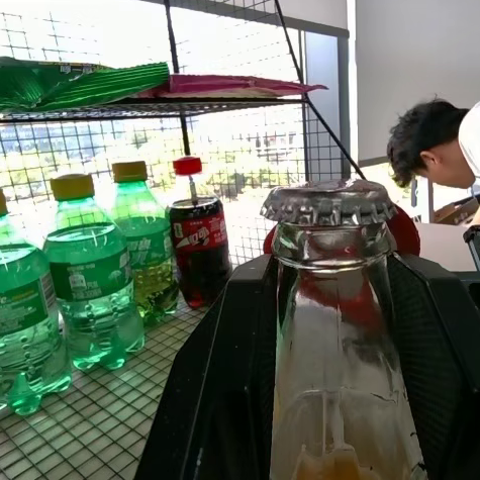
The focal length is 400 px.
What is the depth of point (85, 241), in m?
0.31
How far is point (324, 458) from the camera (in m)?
0.10
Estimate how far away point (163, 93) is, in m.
0.24
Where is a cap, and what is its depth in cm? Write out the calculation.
Location: (333, 202)
Endpoints: (262, 205), (391, 201)
Span in pixels = √((391 − 262)² + (205 − 201)²) = 129 px
Actual span ≈ 3.0 cm
Distance = focal length × actual span / span in pixels = 400 × 3.0 / 129 = 9.3 cm
